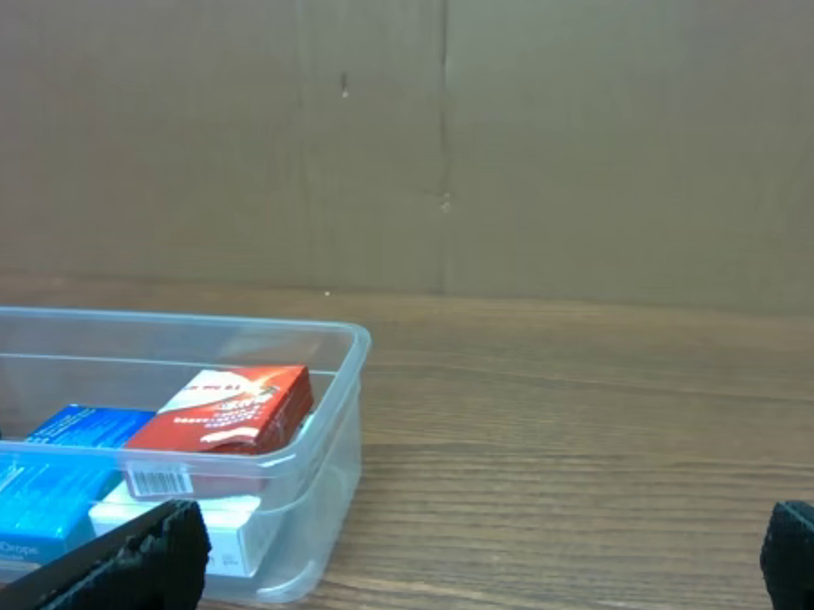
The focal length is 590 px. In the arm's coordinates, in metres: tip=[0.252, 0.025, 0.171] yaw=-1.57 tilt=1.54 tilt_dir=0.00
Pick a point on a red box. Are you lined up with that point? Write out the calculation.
Red box: pixel (221, 410)
Where the gripper would land if it went straight down: below the image
Offset right in the image ≈ -0.138 m
Offset up in the image ≈ 0.190 m
Image right, in the arm's axes = (cos(yaw), sin(yaw)) = (cos(-1.57), sin(-1.57)) = (0.001, -1.000)
Image up, in the arm's axes = (-sin(yaw), cos(yaw)) = (1.000, 0.001)
Move = offset right × image right + offset up × image up = -0.138 × (0.001, -1.000) + 0.190 × (1.000, 0.001) = (0.190, 0.138) m
Goal = tip + move = (0.252, 0.025) + (0.190, 0.138) = (0.442, 0.163) m
Length of the move = √(0.190² + 0.138²) = 0.235 m
Lined up (within 0.02 m)? 0.235 ≥ 0.02, so no
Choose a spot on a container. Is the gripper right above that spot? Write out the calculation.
Container: pixel (334, 432)
Where the gripper would land if it went straight down: below the image
Offset right in the image ≈ -0.070 m
Offset up in the image ≈ 0.164 m
Image right, in the arm's axes = (cos(yaw), sin(yaw)) = (cos(-1.57), sin(-1.57)) = (0.001, -1.000)
Image up, in the arm's axes = (-sin(yaw), cos(yaw)) = (1.000, 0.001)
Move = offset right × image right + offset up × image up = -0.070 × (0.001, -1.000) + 0.164 × (1.000, 0.001) = (0.164, 0.070) m
Goal = tip + move = (0.252, 0.025) + (0.164, 0.070) = (0.416, 0.095) m
Length of the move = √(0.164² + 0.070²) = 0.178 m
Lined up (within 0.02 m)? 0.178 ≥ 0.02, so no
